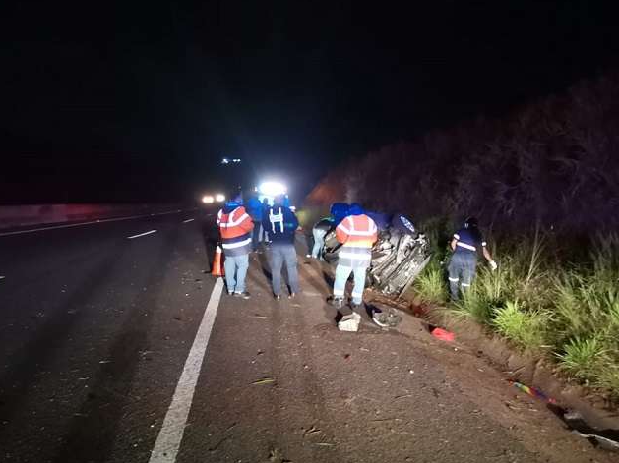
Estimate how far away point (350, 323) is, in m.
5.152
